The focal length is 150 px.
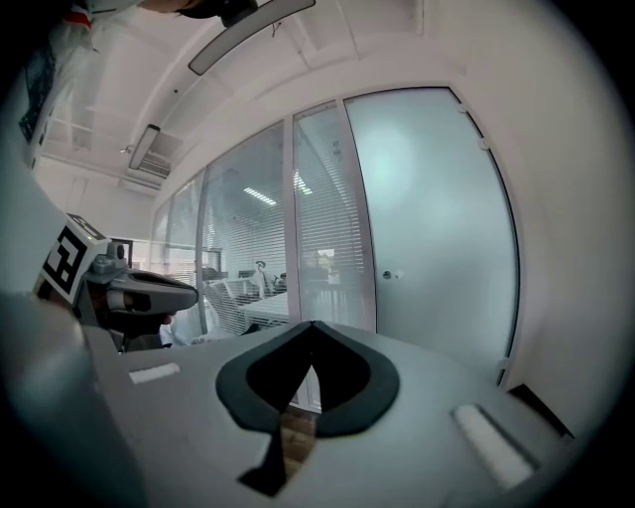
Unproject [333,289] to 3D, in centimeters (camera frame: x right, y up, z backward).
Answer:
(9.1, -21.2, -76.8)

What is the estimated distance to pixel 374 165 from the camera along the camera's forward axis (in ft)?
2.445

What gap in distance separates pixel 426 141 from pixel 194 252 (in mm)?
2025

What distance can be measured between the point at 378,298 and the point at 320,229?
0.467 metres

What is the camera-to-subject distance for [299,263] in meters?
0.842

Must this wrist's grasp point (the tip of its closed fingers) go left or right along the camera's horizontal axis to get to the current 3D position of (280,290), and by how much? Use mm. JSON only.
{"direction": "left", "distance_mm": 209}

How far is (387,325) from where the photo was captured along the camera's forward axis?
2.182ft

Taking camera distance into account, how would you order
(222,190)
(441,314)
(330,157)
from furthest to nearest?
(222,190), (330,157), (441,314)

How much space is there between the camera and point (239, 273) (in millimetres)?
1001

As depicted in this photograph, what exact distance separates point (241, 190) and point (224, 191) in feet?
0.764

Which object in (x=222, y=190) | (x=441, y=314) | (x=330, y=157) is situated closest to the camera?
(x=441, y=314)

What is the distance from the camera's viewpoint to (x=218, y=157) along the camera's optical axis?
125.7 cm

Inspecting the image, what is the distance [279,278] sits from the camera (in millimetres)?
876

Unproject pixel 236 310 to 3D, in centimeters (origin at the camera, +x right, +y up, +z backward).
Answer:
(-59.5, -45.7, -99.9)

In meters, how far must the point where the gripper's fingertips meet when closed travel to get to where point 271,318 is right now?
0.914

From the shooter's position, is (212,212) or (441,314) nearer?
(441,314)

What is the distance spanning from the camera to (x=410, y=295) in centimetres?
64.1

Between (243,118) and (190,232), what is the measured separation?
1.342 meters

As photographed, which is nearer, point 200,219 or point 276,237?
point 276,237

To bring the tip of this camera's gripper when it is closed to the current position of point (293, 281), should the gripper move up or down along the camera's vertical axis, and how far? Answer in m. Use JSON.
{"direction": "down", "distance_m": 0.132}

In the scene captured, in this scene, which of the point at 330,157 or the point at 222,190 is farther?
the point at 222,190

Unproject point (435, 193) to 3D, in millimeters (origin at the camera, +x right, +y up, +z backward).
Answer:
(604, 280, -623)

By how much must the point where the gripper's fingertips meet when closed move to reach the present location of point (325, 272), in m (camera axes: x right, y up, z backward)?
(0.057, -0.072, -0.682)

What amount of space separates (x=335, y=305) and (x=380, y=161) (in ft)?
2.713

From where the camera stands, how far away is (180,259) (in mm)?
1357

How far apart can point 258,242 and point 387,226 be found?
78.0 centimetres

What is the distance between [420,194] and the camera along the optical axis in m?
0.652
